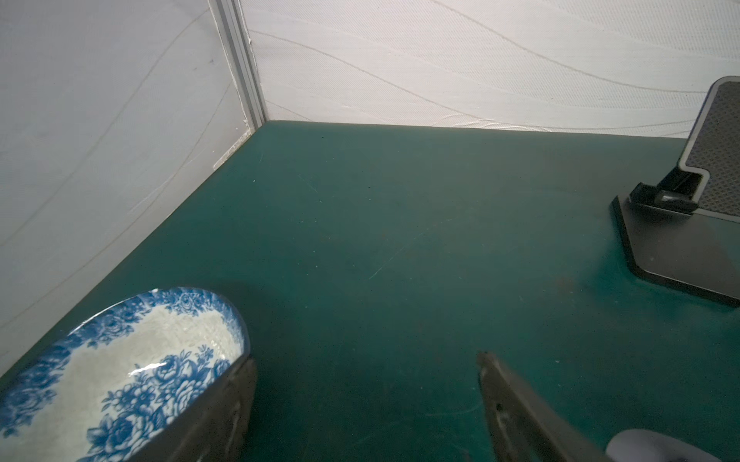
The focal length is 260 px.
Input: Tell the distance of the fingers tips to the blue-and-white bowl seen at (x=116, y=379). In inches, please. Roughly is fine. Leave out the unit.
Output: 7
